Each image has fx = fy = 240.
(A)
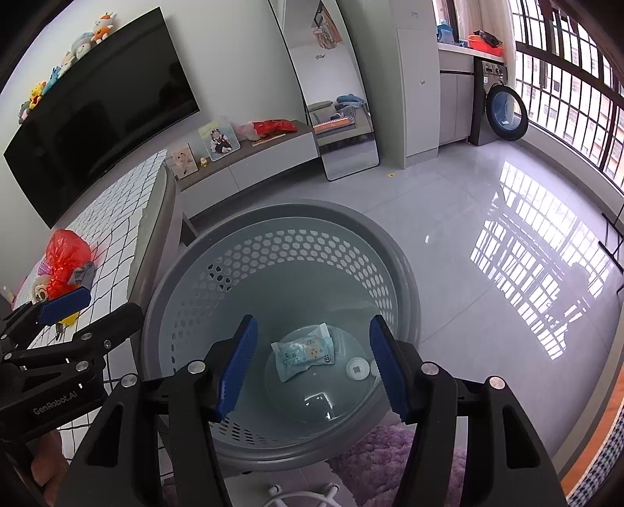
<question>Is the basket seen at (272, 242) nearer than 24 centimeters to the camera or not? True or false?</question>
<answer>False</answer>
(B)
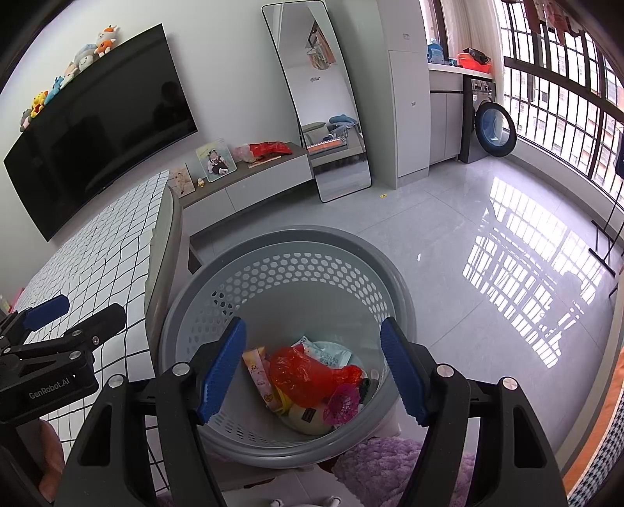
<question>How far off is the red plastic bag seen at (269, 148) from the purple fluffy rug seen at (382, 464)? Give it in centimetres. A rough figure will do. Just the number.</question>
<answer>152</answer>
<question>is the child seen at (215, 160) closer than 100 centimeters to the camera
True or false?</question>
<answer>False</answer>
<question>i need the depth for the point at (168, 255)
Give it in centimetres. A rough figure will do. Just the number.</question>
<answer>29</answer>
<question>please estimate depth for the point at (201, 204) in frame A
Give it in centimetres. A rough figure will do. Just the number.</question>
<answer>131</answer>
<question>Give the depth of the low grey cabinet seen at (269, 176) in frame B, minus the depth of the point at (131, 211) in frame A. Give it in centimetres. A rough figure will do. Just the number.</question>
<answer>102</answer>
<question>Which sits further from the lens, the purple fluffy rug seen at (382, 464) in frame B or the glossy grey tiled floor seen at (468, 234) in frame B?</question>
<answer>glossy grey tiled floor</answer>
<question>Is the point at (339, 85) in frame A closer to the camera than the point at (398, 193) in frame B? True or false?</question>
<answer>True</answer>
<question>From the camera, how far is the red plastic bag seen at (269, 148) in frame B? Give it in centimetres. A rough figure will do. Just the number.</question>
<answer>132</answer>
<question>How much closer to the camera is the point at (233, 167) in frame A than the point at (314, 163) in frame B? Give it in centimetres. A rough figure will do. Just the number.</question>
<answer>22</answer>
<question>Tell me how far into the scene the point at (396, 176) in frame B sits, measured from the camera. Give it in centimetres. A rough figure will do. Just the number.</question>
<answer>151</answer>
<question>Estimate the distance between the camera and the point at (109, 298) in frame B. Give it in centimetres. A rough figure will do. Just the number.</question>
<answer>24</answer>
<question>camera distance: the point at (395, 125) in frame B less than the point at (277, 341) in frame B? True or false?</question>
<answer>False</answer>
